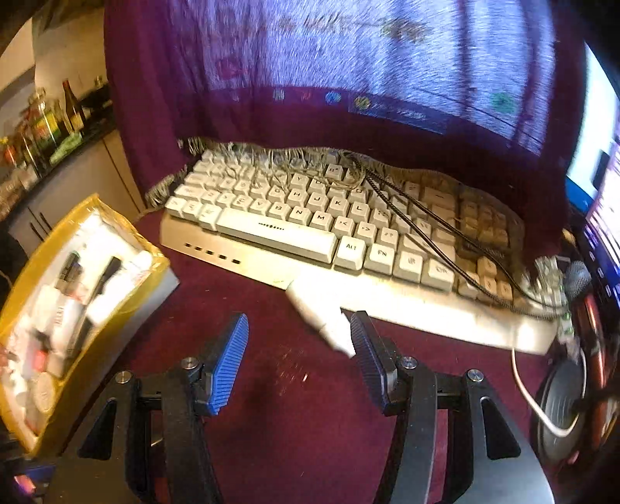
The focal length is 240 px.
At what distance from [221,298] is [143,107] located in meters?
0.22

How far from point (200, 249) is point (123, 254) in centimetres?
10.0

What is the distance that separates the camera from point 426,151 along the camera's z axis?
0.18 metres

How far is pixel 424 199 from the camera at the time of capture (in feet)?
0.62

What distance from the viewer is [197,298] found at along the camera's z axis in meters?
0.18

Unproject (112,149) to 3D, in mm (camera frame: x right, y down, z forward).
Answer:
(-700, -394, 627)

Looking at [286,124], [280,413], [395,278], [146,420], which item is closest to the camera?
[146,420]

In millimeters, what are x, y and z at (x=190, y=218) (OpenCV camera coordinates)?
(-108, -36, 220)

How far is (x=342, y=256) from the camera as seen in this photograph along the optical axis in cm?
17.5

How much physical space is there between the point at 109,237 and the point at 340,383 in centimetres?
29.5

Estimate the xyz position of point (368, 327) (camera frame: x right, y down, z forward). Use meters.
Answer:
(0.031, 0.032, 0.099)

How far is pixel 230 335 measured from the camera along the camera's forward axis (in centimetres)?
9.7

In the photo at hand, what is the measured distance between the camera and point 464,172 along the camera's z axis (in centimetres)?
17.8

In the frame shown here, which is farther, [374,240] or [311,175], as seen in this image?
[311,175]

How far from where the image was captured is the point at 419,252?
168mm

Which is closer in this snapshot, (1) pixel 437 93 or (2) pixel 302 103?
(1) pixel 437 93

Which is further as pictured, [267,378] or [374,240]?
[374,240]

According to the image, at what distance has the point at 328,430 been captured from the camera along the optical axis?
12.0 cm

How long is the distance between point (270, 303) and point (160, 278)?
0.09 m

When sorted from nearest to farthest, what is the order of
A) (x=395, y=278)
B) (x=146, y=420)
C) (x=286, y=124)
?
(x=146, y=420)
(x=395, y=278)
(x=286, y=124)

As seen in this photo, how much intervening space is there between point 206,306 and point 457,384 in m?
0.18

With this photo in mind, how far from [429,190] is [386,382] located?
0.18 metres

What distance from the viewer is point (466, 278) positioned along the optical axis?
0.15 meters
